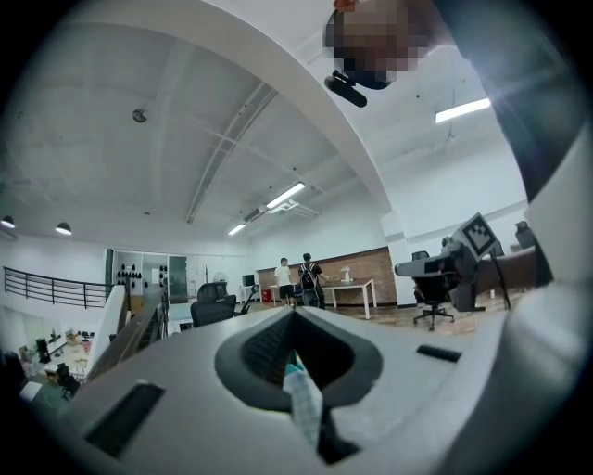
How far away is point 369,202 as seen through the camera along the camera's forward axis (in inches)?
124.87

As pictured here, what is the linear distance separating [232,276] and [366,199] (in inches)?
206.99

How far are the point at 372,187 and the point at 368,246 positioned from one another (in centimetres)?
179.9

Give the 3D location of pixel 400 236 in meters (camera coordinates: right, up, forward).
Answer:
(2.263, 0.037, 2.580)

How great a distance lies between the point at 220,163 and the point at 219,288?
2331 mm

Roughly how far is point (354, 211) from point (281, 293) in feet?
10.078

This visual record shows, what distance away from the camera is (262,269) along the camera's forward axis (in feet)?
18.121

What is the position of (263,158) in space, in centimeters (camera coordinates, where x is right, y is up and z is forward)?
(-56.0, 143.5, 229.4)

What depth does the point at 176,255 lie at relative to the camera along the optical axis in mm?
4156

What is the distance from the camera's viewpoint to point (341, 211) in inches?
143.12

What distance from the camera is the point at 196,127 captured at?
1.462m

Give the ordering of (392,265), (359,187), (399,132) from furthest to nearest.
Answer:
(359,187), (392,265), (399,132)

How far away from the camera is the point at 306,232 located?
432.2 cm

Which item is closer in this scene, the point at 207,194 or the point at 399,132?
the point at 399,132

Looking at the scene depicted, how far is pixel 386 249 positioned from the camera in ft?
9.574

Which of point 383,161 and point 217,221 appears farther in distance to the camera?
point 217,221

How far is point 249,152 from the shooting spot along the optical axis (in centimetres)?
229.9
